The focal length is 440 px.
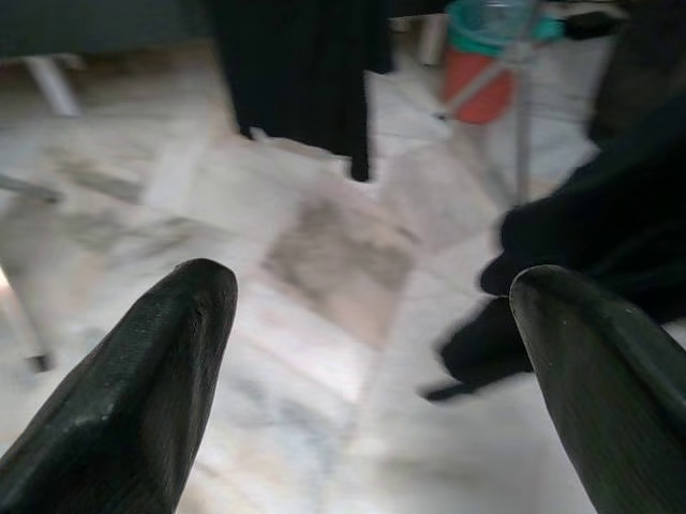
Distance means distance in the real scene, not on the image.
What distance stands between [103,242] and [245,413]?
1.692ft

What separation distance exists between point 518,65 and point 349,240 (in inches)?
20.68

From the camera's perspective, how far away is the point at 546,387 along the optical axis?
0.287 ft

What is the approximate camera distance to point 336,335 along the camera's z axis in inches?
34.12

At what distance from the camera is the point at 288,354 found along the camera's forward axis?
84.0cm

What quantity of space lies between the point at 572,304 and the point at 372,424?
761 mm

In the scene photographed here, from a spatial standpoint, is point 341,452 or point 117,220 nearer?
point 341,452

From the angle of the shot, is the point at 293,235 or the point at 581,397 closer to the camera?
the point at 581,397

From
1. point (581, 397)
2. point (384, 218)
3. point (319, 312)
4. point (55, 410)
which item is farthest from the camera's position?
point (384, 218)

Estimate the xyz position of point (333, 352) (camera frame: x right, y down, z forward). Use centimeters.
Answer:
(-2.7, 18.9, 84.7)

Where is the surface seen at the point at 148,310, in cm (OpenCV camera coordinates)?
(-3.2, 0.9, 6.9)

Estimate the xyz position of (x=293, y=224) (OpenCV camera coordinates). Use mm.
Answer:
(-128, -75, 1020)

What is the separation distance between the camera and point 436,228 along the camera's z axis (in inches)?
40.72

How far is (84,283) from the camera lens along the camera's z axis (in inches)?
35.40

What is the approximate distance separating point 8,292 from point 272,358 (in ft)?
1.57

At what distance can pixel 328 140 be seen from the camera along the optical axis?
0.82 meters

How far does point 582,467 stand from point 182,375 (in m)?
0.07

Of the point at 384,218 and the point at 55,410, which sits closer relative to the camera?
the point at 55,410

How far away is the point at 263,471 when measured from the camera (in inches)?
28.38

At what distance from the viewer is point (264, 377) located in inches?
32.02

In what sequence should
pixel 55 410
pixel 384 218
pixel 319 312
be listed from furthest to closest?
pixel 384 218
pixel 319 312
pixel 55 410

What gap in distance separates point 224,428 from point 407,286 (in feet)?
1.50

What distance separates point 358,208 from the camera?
1.06 meters
